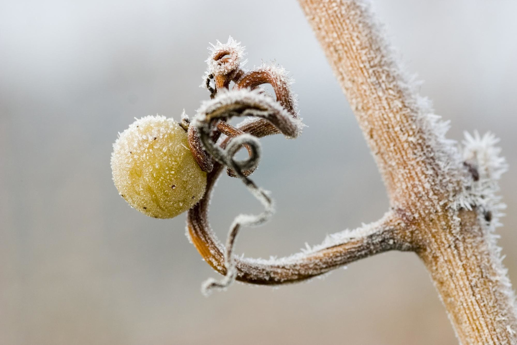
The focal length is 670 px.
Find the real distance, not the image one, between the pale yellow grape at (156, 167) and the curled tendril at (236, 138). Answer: 0.013m.
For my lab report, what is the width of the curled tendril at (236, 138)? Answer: 0.013m.
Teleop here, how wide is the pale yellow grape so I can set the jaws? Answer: 0.012m.
